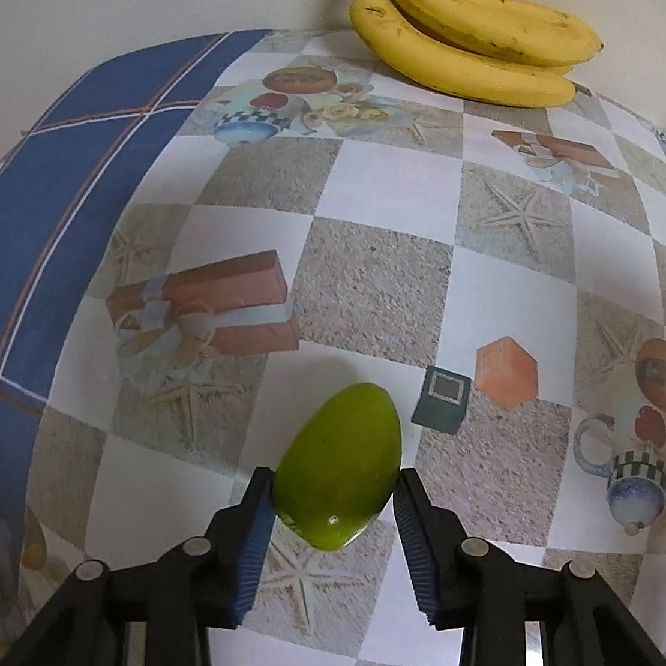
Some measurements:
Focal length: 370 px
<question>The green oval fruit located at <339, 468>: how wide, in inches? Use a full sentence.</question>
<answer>Width-wise, the green oval fruit located at <339, 468> comes in at 1.4 in.</answer>
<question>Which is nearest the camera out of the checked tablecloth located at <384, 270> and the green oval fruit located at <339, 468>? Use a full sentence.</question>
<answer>Between the checked tablecloth located at <384, 270> and the green oval fruit located at <339, 468>, the one closer to the camera is the green oval fruit.</answer>
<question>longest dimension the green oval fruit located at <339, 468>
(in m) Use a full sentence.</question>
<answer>Judging from the image, the green oval fruit located at <339, 468> is about 0.052 m long.</answer>
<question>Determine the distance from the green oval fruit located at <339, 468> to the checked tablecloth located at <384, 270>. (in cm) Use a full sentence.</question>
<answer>The direct distance between the green oval fruit located at <339, 468> and the checked tablecloth located at <384, 270> works out to 9.3 cm.</answer>
